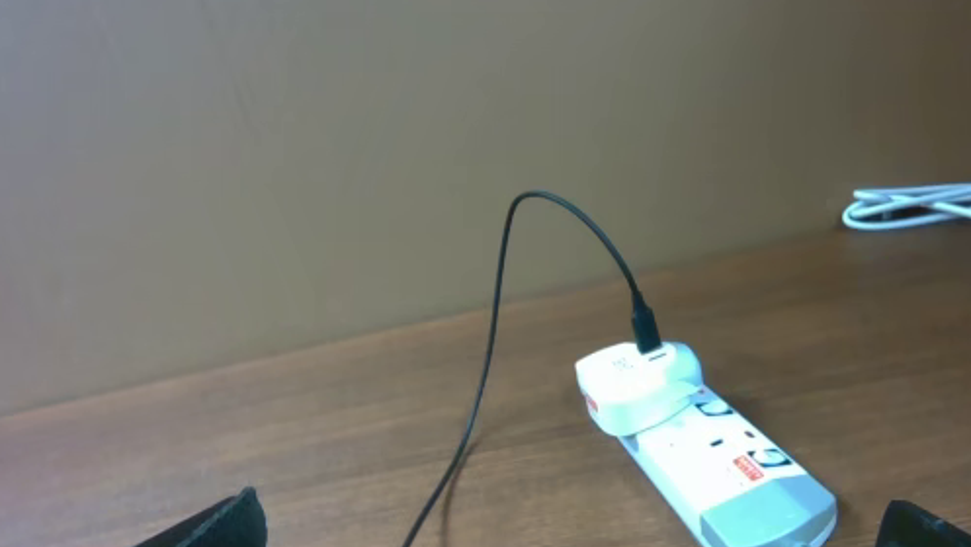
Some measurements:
Sideways adjustment for the socket at 729,485, in centimeters? Number only. Use signs: + is right.
=> 8
In the direction the fingers point, how far is the adapter at 633,385 ahead of the jaws, in centimeters? Number only.
=> 24
Robot, how far forward along the approach axis is the socket at 729,485 from your fingertips, in centimeters? Number only.
=> 18
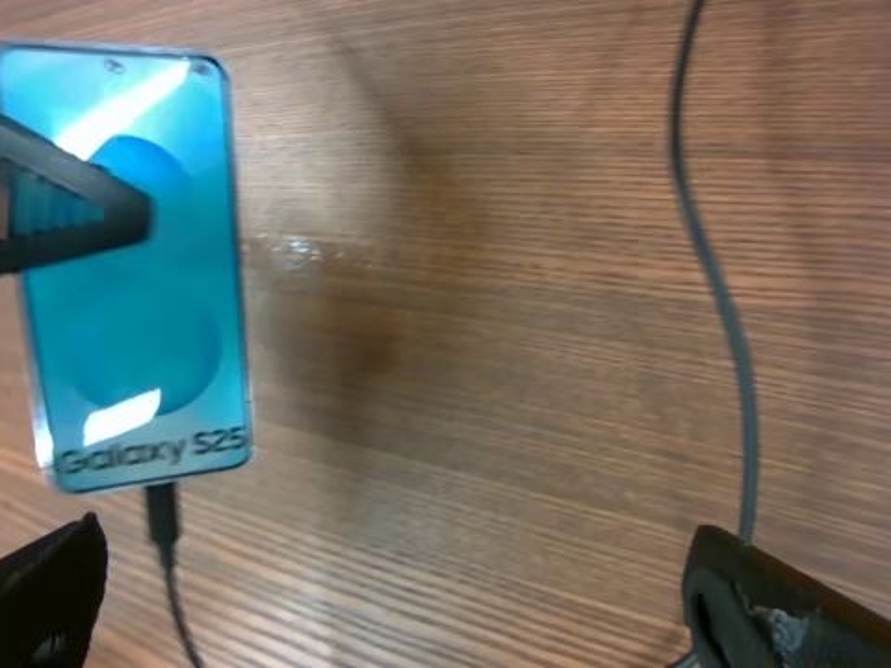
Sideways adjustment for the phone at 143,279, in centimeters? Number only. Use signs: + is right.
=> -8
In the direction the fingers point, how far is the phone at 143,279 ahead of the jaws, in centimeters? Number only.
=> 11
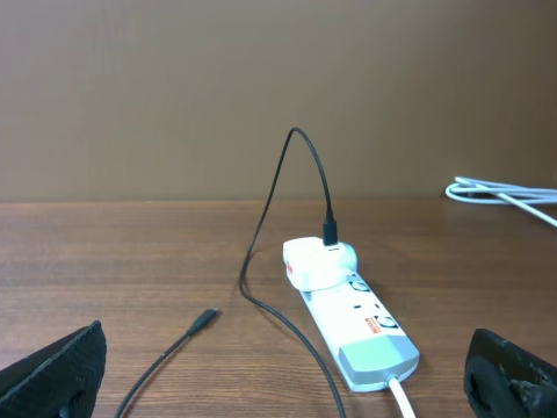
Sideways adjustment for the socket at 366,331, in centimeters? Number only. Count right as positive.
=> 7
In the direction the fingers point, how far is the socket at 366,331 ahead of the jaws, in centimeters? Number only.
=> 18
